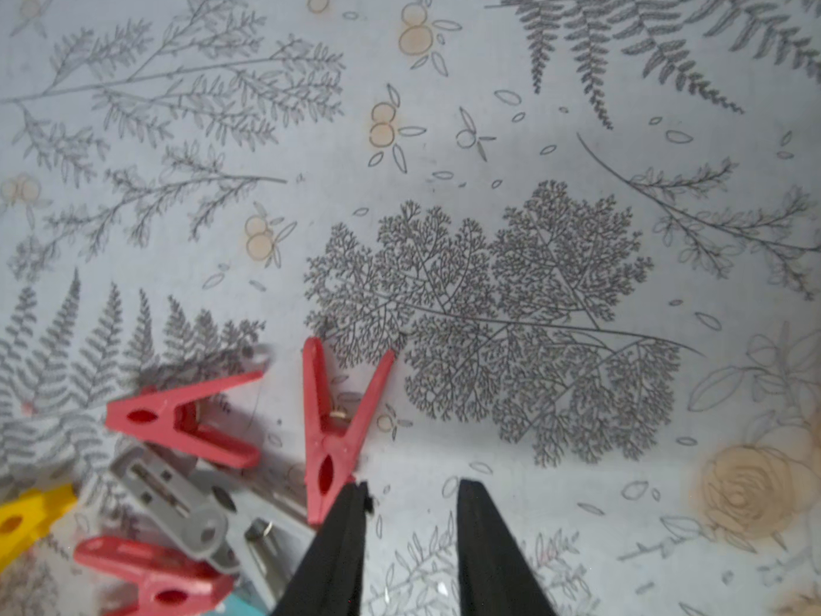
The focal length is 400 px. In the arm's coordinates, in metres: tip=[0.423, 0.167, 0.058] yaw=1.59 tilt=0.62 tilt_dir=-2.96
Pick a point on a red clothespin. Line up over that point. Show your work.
Red clothespin: at (335, 433)
Where the gripper would land: (427, 454)
Gap right in the image ~ -0.031 m
Gap up in the image ~ 0.008 m
Image right, in the arm's axes = (cos(yaw), sin(yaw)) = (cos(1.59), sin(1.59)) = (-0.019, 1.000)
Image up, in the arm's axes = (-sin(yaw), cos(yaw)) = (-1.000, -0.019)
Move = gap right * image right + gap up * image up = -0.031 * (-0.019, 1.000) + 0.008 * (-1.000, -0.019) = (-0.007, -0.031) m
New position = tip + move = (0.423, 0.167) + (-0.007, -0.031) = (0.416, 0.136) m
Distance to move = sqrt((-0.007)**2 + (-0.031)**2) = 0.032 m
Lined up before the move (within 0.02 m)? 0.032 >= 0.02, so no
